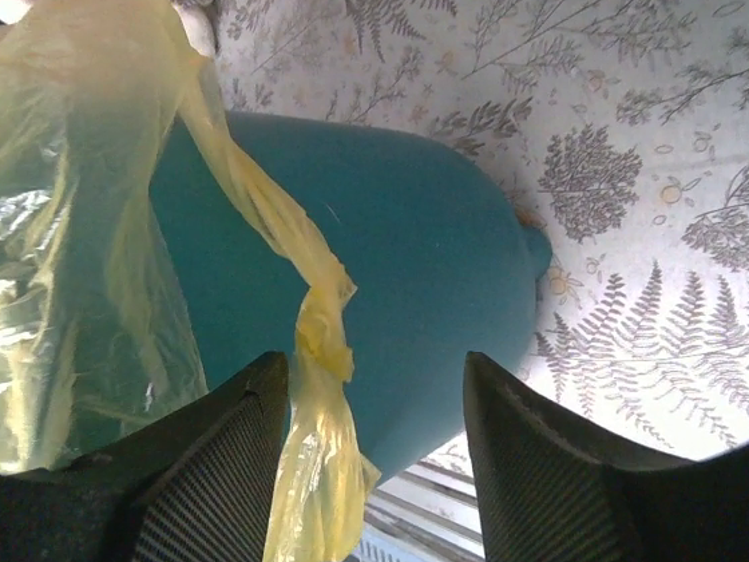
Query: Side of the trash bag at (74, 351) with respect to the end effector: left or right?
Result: Left
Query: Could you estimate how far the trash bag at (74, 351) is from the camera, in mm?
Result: 119 mm
